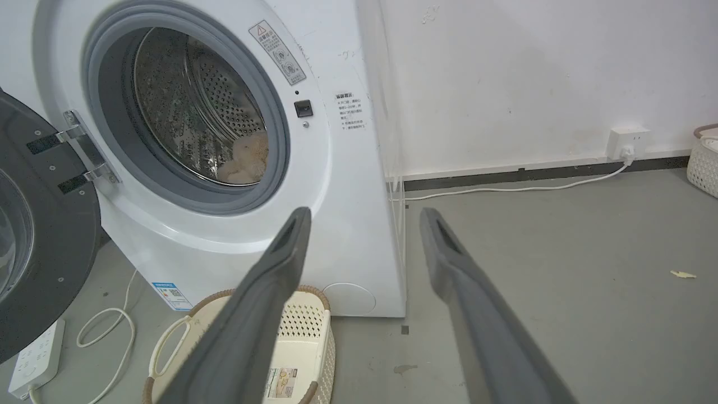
1. What's the range from the camera to the spot at pixel (90,238)? Use a full sentence.
By my estimate, the spot at pixel (90,238) is 18.8 in from the camera.
2. Looking at this photo, is the spot at pixel (352,289) or the spot at pixel (414,257) farther from where the picture was taken? Use a full sentence.
Depth comparison of the spot at pixel (352,289) and the spot at pixel (414,257): the farther is the spot at pixel (414,257).
3. Please estimate how far the spot at pixel (90,238) lies from the spot at pixel (352,289). Use a full sentence.
From the spot at pixel (90,238) to the spot at pixel (352,289) it is 19.2 in.
4. The spot at pixel (188,116) is how far from the spot at pixel (395,382)? Use a full sentence.
The distance of the spot at pixel (395,382) from the spot at pixel (188,116) is about 26.7 in.
5. For the log: distance between the spot at pixel (266,24) and the spot at pixel (105,86)? Use a full sentence.
The Euclidean distance from the spot at pixel (266,24) to the spot at pixel (105,86) measures 12.2 in.
6. Is the spot at pixel (266,24) or the spot at pixel (105,86) the nearer one? Use a full sentence.
Between the spot at pixel (266,24) and the spot at pixel (105,86), the one that comes first in depth is the spot at pixel (266,24).
